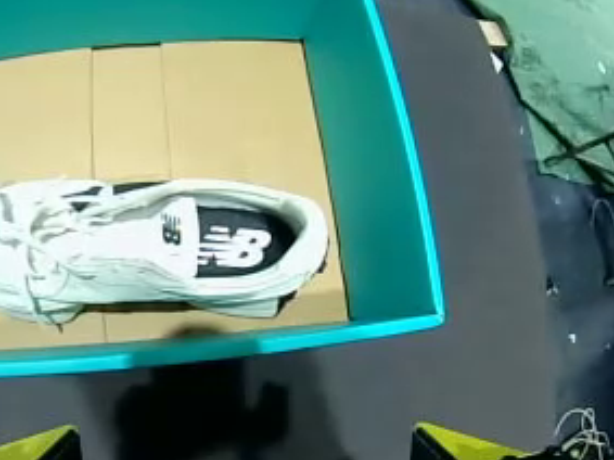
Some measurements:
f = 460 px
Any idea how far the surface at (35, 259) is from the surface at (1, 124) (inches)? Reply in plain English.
The Euclidean distance from the surface at (35, 259) to the surface at (1, 124) measures 6.8 inches.
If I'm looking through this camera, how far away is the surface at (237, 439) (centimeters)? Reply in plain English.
From the lens, the surface at (237, 439) is about 35.6 centimeters away.
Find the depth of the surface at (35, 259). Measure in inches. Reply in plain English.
The surface at (35, 259) appears at a camera distance of 10.2 inches.
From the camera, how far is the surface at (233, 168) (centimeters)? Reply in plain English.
The surface at (233, 168) lies at roughly 40.0 centimeters from the camera.
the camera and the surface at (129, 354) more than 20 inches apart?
no
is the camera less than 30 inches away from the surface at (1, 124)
yes
